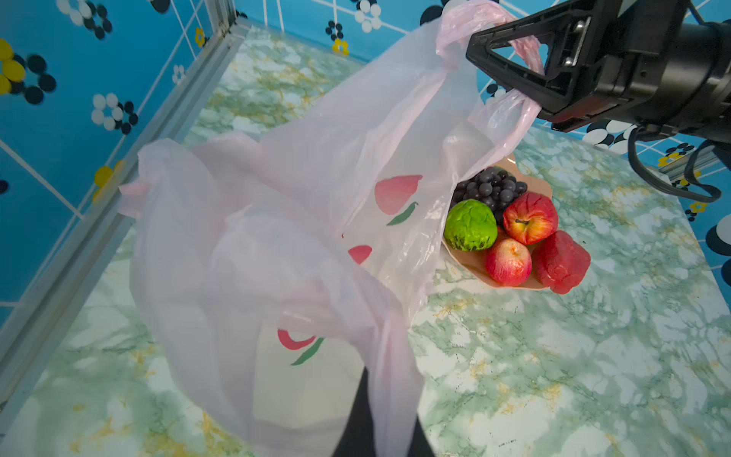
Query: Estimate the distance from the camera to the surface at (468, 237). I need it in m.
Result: 0.342 metres
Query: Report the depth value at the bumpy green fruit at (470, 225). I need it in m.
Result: 0.342 metres
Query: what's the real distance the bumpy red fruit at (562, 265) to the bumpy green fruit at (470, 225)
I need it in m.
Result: 0.129 metres
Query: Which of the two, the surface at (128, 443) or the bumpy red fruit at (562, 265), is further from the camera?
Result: The bumpy red fruit at (562, 265)
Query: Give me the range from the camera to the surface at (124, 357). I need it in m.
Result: 0.267 metres
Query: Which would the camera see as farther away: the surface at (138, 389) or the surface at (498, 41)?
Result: The surface at (138, 389)
